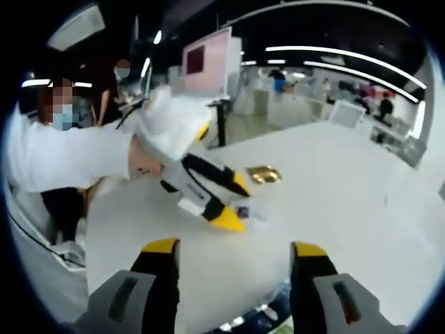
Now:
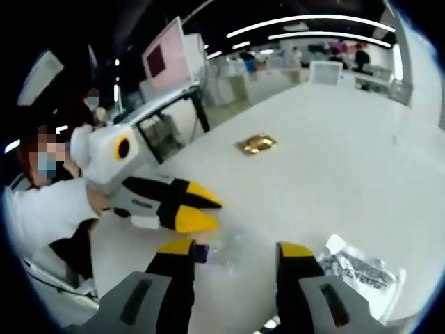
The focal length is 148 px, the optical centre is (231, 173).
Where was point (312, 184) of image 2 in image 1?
[299, 224]
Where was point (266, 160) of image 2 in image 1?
[269, 192]
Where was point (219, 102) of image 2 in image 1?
[238, 111]
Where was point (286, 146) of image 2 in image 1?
[289, 184]
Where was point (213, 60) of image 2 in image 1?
[245, 68]
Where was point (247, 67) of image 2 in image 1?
[275, 87]
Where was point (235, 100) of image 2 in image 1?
[254, 114]
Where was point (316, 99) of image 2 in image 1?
[329, 143]
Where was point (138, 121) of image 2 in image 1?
hidden
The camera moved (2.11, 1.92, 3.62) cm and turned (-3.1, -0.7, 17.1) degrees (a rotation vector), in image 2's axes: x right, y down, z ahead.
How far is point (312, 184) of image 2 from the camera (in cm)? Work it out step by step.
Same point in image 1: (299, 224)
Lens distortion: too large to triangulate
Depth ≈ 16.8 cm
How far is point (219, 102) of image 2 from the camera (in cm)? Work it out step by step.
Same point in image 1: (238, 111)
Lens distortion: too large to triangulate
Depth ≈ 338.0 cm
